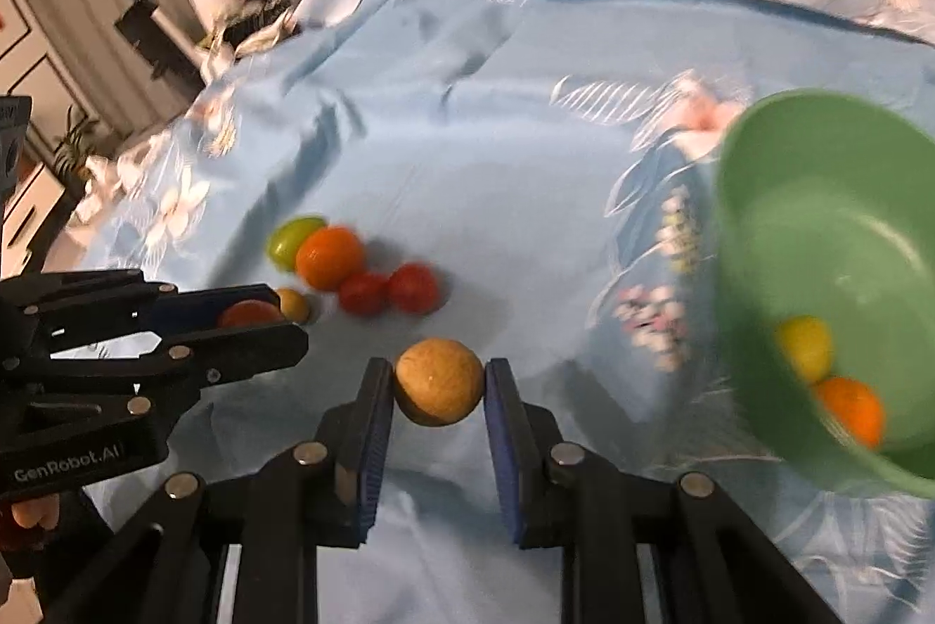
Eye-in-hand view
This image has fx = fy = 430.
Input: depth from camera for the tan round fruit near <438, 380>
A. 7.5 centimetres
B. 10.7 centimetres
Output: B
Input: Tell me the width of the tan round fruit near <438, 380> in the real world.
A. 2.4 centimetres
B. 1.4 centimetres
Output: A
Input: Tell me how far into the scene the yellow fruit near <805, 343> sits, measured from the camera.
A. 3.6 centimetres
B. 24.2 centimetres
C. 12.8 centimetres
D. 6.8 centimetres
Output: C
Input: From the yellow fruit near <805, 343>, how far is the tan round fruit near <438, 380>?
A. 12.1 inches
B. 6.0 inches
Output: B
